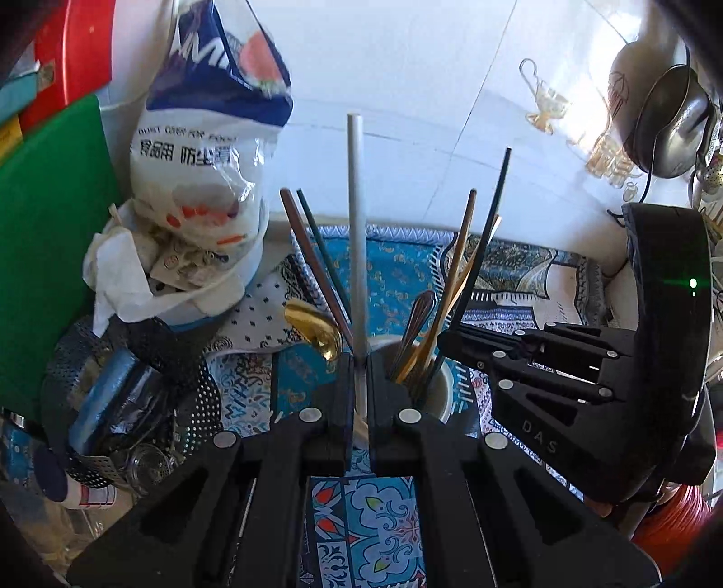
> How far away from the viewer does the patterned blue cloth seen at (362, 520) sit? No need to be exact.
20 cm.
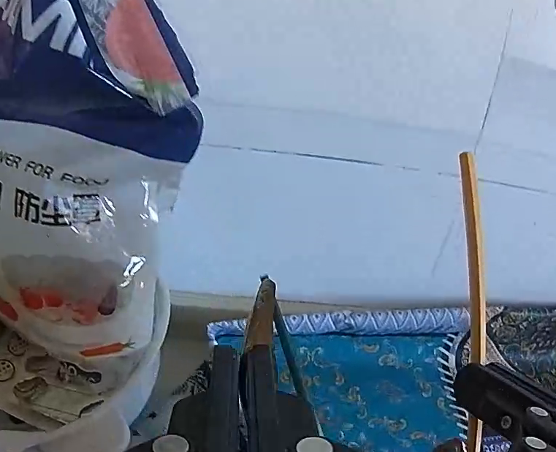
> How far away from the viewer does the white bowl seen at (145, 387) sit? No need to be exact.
24 cm.
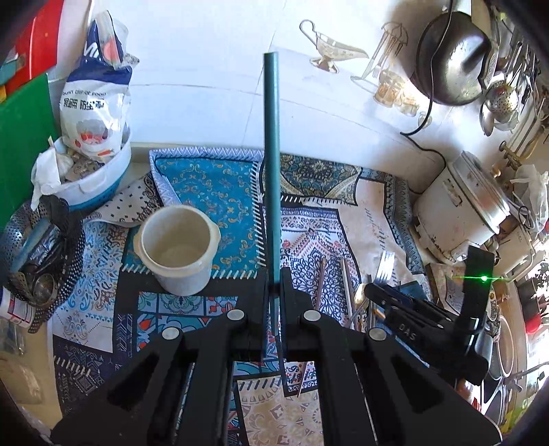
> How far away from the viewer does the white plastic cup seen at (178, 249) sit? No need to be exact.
29 cm.
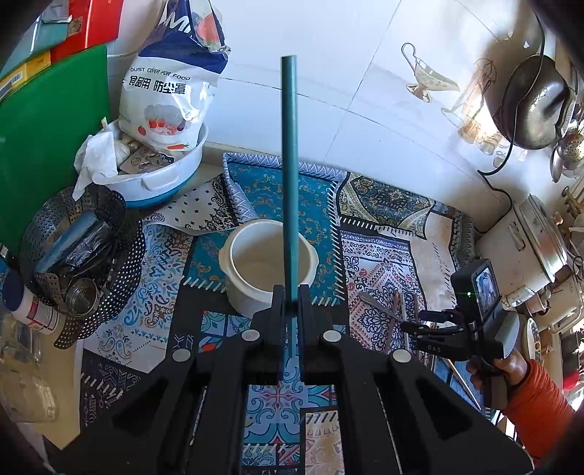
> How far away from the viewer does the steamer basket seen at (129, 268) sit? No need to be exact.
20 cm.
